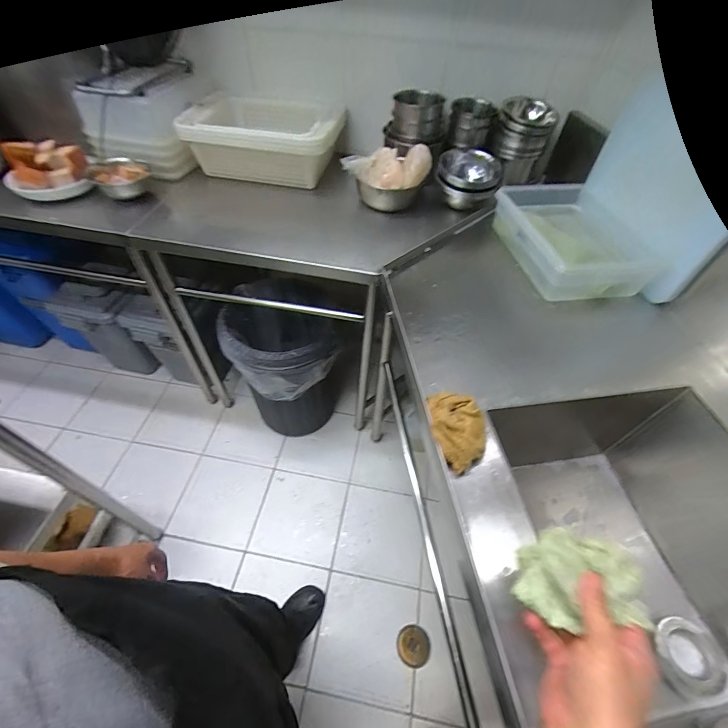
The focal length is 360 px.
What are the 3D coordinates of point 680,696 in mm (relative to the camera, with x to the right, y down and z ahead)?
(556, 585, 628)

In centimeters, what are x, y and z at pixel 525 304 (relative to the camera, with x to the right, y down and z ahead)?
(35.7, -13.1, 79.3)

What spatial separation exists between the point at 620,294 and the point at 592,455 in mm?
397

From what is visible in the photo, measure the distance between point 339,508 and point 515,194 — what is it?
3.826ft

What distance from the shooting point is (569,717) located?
27.2cm

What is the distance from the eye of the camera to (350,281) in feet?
2.919

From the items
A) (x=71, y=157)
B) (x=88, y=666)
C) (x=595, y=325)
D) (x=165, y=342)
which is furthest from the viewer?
(x=165, y=342)

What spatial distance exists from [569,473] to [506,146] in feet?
3.022

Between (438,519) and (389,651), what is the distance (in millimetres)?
416

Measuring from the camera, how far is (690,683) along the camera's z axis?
63.5 cm

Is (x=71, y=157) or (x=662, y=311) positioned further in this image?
(x=71, y=157)

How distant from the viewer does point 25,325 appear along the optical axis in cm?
150.7

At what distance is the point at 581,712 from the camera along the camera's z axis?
26.7 cm

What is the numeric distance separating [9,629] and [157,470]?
1369 millimetres

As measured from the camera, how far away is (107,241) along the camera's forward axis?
927 mm

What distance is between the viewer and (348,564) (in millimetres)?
1226

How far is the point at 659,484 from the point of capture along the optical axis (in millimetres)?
851

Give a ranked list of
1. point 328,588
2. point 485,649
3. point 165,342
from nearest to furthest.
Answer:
point 485,649
point 328,588
point 165,342

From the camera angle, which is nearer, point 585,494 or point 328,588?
point 585,494

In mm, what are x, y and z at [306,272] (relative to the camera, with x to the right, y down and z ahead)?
(-141, -226, 879)

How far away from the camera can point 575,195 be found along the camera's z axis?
0.978 m

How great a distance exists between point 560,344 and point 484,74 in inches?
32.13
